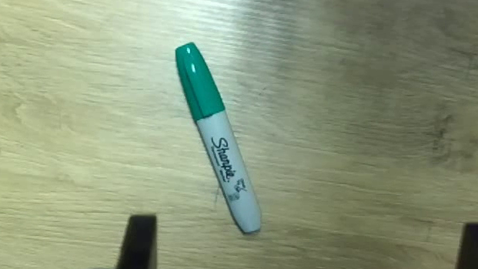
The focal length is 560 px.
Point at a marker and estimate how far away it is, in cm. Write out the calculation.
Position in the image: (205, 102)
Opposite edges: (183, 45), (253, 232)
Size in pixels = sqrt((253 - 183)^2 + (232 - 45)^2) = 200 px
True size: about 13.9 cm
Distance = focal length * true size / size in pixels = 560 * 13.9 / 200 = 38.9 cm
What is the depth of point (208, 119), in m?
0.392
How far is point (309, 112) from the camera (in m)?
0.400
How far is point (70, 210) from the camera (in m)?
0.423
